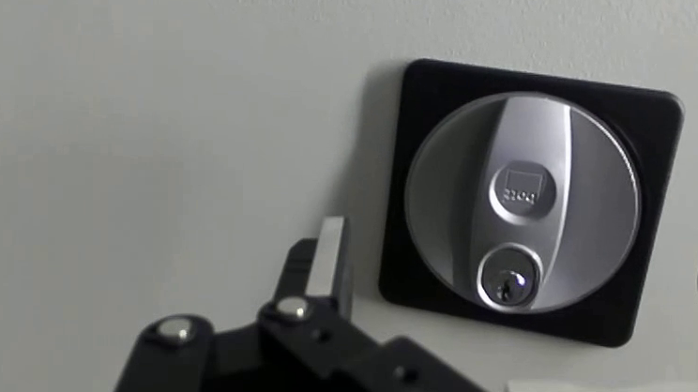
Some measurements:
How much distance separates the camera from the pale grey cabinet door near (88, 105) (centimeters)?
24.3 cm
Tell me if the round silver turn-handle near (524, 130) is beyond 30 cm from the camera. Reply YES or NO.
NO
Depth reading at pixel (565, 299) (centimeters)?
21.4 cm
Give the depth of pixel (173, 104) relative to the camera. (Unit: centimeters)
23.4 cm
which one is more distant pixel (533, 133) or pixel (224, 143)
pixel (224, 143)
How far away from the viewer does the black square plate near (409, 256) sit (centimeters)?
22.7 cm
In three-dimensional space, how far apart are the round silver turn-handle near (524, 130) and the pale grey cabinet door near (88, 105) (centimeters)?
15.8 cm
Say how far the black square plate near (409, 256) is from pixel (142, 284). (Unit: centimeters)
10.7 cm
